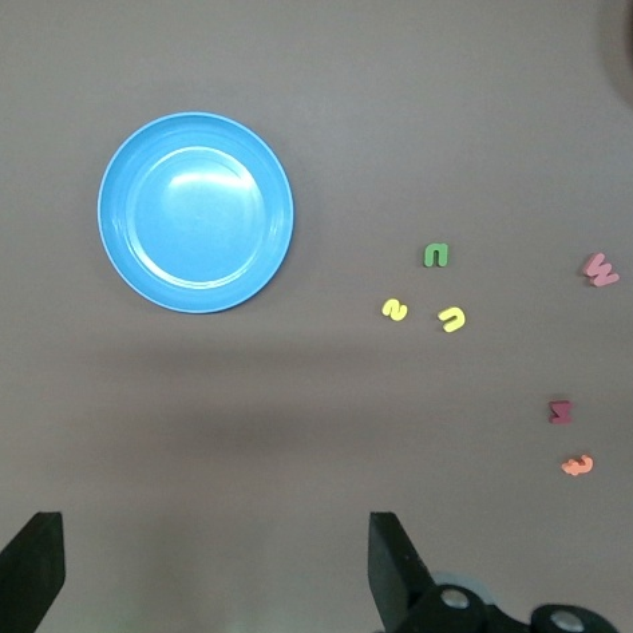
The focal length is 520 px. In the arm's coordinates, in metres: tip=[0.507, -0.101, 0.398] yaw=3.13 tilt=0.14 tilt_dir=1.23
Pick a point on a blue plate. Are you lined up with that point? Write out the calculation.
Blue plate: at (196, 212)
Going straight down, the gripper lands at: (258, 301)
Gap right in the picture: about -0.063 m
Gap up in the picture: about 0.095 m
Picture right, in the arm's axes = (cos(yaw), sin(yaw)) = (cos(3.13), sin(3.13)) = (-1.000, 0.012)
Picture up, in the arm's axes = (-sin(yaw), cos(yaw)) = (-0.012, -1.000)
Move = gap right * picture right + gap up * picture up = -0.063 * (-1.000, 0.012) + 0.095 * (-0.012, -1.000) = (0.062, -0.096) m
New position = tip + move = (0.507, -0.101) + (0.062, -0.096) = (0.569, -0.197) m
Length of the move = sqrt(0.062^2 + (-0.096)^2) = 0.114 m
Lined up (within 0.02 m)? 0.114 >= 0.02, so no
